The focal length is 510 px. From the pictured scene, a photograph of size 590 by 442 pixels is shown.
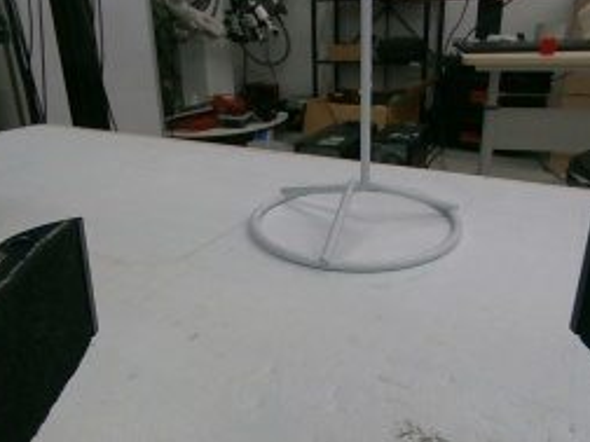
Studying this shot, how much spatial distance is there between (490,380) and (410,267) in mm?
93

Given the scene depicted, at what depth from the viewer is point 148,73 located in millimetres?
2646

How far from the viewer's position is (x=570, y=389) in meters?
0.193

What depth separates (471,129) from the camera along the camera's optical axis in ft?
9.788

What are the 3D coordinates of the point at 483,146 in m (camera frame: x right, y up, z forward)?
(0.677, 0.270, 1.852)

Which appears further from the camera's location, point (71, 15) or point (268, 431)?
point (71, 15)

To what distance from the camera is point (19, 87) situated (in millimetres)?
2122

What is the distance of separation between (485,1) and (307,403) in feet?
5.996

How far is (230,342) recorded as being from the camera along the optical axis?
22.4 cm

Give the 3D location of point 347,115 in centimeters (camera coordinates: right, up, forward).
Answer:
(28.9, 58.5, 283.4)

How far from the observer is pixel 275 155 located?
504mm

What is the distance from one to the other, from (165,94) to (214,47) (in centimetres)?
47.0

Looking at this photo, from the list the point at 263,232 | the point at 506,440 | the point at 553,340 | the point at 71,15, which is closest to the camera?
the point at 506,440

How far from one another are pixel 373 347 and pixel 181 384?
0.081 metres

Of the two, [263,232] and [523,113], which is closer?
[263,232]

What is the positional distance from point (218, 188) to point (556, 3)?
9.972ft

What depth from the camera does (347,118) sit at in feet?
9.320

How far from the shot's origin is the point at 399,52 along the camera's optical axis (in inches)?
119.64

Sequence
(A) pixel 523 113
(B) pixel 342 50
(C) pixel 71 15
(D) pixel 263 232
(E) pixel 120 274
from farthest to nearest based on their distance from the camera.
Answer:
1. (B) pixel 342 50
2. (A) pixel 523 113
3. (C) pixel 71 15
4. (D) pixel 263 232
5. (E) pixel 120 274

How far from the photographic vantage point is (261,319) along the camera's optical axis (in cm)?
24.1

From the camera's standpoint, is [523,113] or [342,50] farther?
[342,50]

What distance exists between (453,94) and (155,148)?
8.894 ft

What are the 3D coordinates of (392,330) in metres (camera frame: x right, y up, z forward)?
(0.043, -0.049, 0.230)
